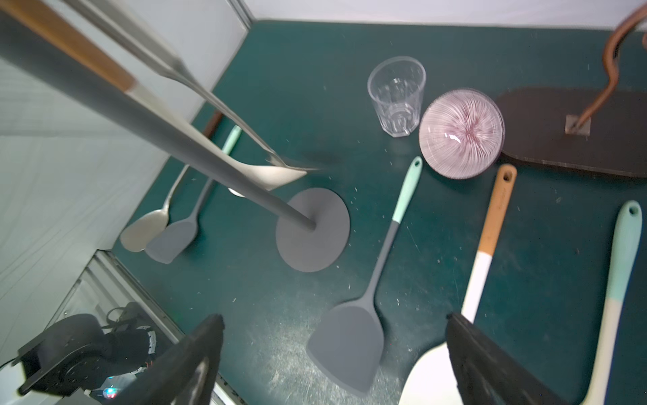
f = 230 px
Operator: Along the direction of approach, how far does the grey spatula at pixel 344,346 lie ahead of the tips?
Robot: 13.8cm
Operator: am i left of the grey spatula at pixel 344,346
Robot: yes
